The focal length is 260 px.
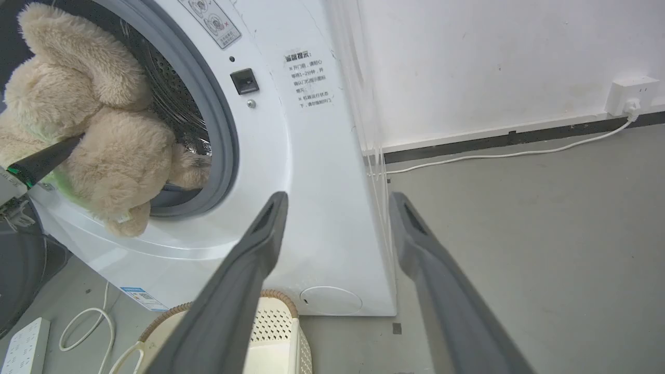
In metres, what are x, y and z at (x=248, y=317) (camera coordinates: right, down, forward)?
(-0.021, 0.035, 0.066)

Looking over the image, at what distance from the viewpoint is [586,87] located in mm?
640

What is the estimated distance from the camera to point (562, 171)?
645 millimetres

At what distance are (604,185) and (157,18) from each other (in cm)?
89.9

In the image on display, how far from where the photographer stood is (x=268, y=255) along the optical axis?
8.3 cm

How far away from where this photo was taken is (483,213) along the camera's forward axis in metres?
0.622

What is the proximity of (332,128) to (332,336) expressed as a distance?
17.15 inches

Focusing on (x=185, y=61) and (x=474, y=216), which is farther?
(x=474, y=216)

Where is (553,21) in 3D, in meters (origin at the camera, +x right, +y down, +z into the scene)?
(0.528, -0.384, 0.568)

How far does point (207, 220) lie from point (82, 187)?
15.4 cm

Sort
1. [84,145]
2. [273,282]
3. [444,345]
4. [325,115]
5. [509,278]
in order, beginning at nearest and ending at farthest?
[444,345] < [325,115] < [84,145] < [273,282] < [509,278]

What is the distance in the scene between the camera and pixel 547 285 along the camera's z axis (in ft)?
1.511

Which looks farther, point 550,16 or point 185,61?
point 550,16

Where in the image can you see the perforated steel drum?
[176,103]

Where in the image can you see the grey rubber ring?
(221,124)

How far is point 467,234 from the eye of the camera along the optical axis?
1.944ft

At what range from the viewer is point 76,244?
0.462 meters

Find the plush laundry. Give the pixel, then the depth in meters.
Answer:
(103,150), 0.275 meters

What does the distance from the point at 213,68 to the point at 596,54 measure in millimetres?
880

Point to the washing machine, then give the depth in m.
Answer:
(311, 155), 0.264 m

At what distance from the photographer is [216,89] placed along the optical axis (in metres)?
0.258
